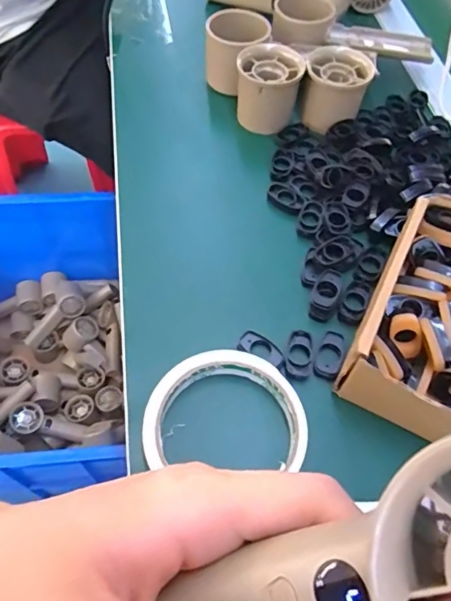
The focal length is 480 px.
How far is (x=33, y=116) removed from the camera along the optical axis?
74.8cm

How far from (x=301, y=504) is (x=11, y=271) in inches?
39.78

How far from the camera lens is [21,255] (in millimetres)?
982

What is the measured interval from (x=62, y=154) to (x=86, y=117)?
62.2 centimetres

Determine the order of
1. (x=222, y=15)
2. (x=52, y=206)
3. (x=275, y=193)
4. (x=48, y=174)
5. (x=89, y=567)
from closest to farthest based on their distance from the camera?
(x=89, y=567)
(x=275, y=193)
(x=222, y=15)
(x=52, y=206)
(x=48, y=174)

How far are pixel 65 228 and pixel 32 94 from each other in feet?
0.846

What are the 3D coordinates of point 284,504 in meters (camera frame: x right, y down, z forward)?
(0.016, 0.056, 0.132)

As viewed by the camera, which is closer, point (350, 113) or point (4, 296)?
point (350, 113)

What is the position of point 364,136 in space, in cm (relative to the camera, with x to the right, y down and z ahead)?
(11.9, -14.0, 40.6)

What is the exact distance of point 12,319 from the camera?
1.021m

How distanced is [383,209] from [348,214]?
0.029 meters

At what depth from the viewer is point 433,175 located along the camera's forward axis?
0.386 metres

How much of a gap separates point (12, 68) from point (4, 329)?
1.756ft

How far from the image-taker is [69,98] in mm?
748

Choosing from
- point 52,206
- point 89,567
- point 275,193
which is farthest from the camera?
point 52,206

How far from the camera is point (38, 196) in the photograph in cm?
85.4

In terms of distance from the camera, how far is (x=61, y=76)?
2.449ft

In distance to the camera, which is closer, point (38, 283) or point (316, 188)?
point (316, 188)

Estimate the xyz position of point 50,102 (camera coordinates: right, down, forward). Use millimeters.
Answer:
(-273, -309, 744)

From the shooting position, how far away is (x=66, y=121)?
0.747 m

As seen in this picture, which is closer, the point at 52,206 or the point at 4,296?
the point at 52,206

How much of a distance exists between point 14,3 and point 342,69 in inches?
21.93

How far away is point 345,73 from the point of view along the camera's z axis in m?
0.407
